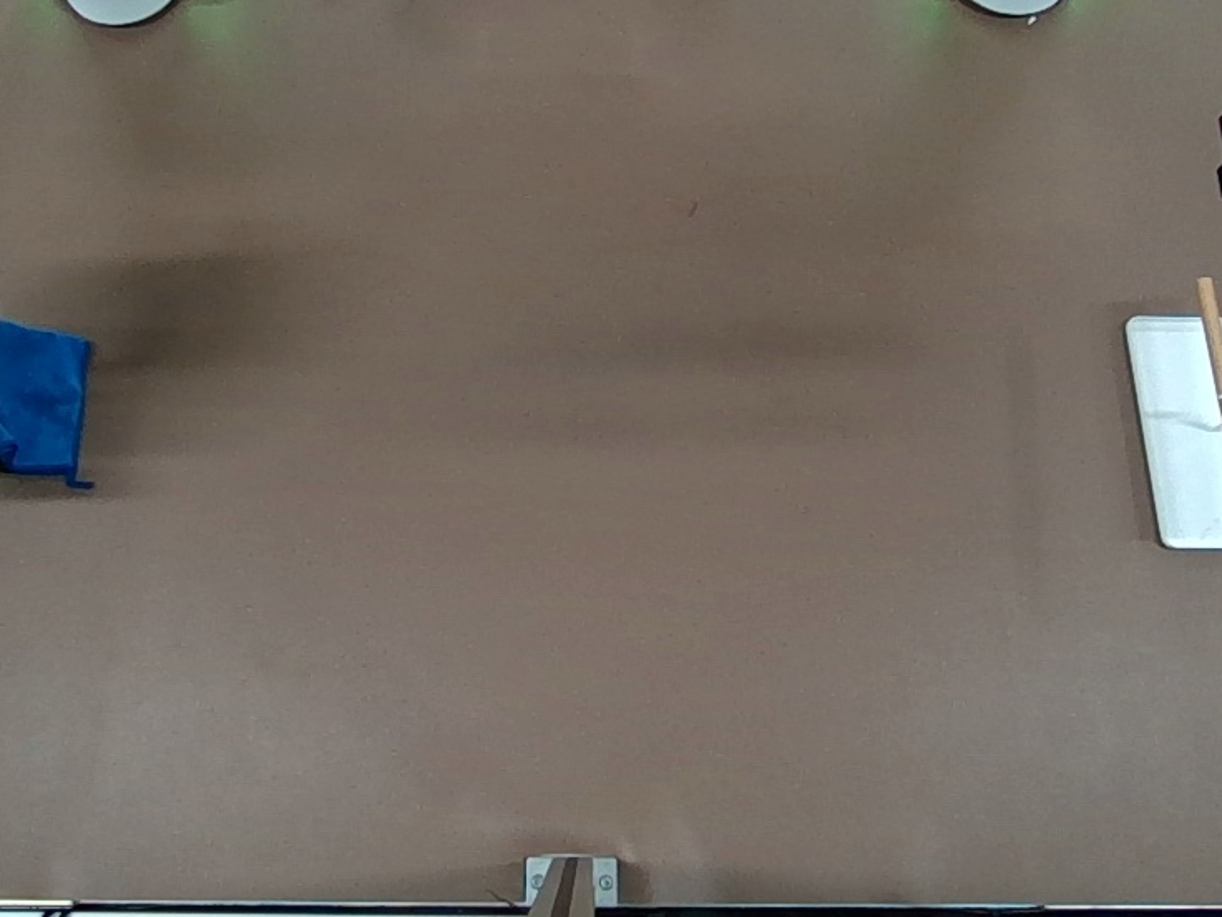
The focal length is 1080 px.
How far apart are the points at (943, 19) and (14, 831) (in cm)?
130.2
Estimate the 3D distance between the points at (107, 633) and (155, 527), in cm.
10.9
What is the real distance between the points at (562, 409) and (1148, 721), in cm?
62.5
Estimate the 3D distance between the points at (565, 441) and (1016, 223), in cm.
55.2
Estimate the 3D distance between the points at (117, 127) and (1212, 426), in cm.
123.7
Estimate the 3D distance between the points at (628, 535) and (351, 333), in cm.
36.6
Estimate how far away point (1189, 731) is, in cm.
100.4
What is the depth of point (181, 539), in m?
1.088
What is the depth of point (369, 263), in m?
1.188
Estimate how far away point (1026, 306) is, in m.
1.153
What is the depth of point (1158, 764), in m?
0.991
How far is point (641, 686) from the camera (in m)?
1.025
